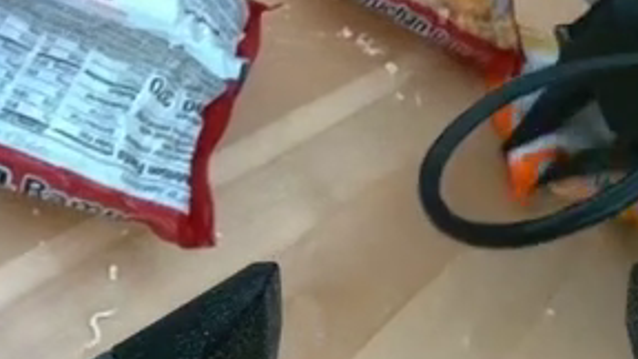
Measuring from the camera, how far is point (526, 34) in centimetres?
45.0

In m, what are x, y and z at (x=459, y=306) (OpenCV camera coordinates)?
(0.062, 0.056, 0.310)

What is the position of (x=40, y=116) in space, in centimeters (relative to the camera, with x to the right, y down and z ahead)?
(-8.3, -1.9, 22.5)

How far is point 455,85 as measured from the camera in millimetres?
386

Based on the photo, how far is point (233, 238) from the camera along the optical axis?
272 mm

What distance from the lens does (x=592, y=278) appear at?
366mm

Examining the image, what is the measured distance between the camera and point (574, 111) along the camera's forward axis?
336mm

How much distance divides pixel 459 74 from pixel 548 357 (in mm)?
160

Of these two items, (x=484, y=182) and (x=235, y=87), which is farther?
(x=484, y=182)

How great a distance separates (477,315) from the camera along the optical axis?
31.3 centimetres

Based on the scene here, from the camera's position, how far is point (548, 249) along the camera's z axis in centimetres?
35.9

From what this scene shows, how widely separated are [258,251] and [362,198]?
0.06 m

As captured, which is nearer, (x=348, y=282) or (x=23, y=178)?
(x=23, y=178)

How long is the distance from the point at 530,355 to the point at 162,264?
0.17 m

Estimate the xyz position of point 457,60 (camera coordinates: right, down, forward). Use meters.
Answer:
(0.079, -0.067, 0.399)

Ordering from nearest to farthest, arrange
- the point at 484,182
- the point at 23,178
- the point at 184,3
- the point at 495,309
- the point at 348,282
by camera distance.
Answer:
the point at 23,178, the point at 184,3, the point at 348,282, the point at 495,309, the point at 484,182

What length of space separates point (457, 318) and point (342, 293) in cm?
5.7

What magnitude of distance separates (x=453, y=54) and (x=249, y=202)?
0.572 ft

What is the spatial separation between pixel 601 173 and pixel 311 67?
14.9 cm

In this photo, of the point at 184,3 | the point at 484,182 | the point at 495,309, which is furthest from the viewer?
the point at 484,182

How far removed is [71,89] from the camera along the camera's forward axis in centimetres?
23.1

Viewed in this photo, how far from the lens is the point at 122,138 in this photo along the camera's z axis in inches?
9.14

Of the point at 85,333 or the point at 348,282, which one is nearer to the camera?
the point at 85,333
